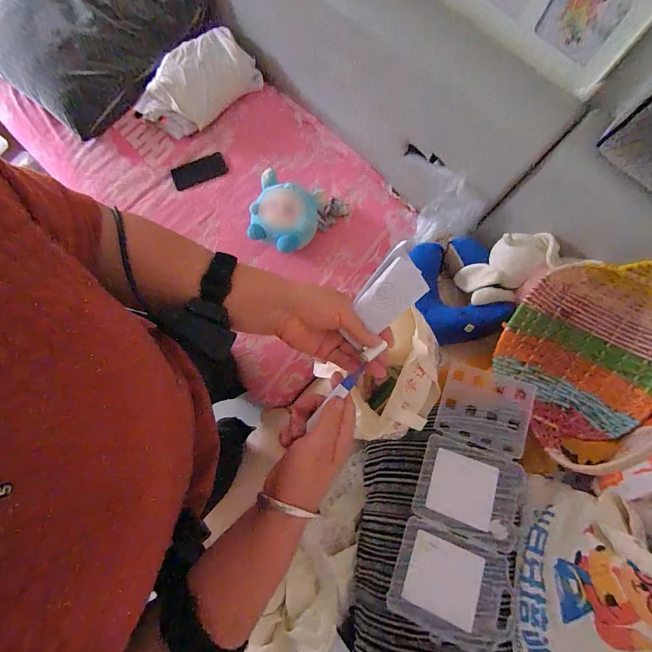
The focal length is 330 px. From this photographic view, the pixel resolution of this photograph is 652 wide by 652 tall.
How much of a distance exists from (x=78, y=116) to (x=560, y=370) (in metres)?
1.449

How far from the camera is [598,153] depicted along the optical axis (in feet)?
2.008

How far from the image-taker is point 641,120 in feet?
1.793

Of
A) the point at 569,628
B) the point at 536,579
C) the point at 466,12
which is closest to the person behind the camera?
the point at 569,628

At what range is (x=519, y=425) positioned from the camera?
2.081 feet

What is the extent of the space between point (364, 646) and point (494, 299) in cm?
74.4

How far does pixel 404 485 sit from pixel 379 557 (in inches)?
5.48

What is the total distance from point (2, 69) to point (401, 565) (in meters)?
1.598

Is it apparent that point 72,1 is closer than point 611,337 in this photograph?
No

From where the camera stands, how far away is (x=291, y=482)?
0.285m

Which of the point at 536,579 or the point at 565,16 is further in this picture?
the point at 565,16

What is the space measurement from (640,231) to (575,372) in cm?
30.9

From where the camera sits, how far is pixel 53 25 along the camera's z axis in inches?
34.56

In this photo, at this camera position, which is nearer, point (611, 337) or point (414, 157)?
point (611, 337)

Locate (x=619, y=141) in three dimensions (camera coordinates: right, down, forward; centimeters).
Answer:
(52.4, -32.9, 58.1)

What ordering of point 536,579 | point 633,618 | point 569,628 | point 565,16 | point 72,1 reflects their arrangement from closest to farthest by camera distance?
1. point 633,618
2. point 569,628
3. point 536,579
4. point 565,16
5. point 72,1

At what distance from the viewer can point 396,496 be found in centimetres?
64.5

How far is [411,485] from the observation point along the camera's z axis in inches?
25.16

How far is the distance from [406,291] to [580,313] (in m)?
0.615

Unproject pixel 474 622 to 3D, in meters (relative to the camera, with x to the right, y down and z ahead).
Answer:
(0.247, 0.494, 0.543)

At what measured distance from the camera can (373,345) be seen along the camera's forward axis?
1.188 feet

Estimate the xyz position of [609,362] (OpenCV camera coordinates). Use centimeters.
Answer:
(62.3, 8.1, 71.4)

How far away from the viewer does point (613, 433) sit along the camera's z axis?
0.669 meters
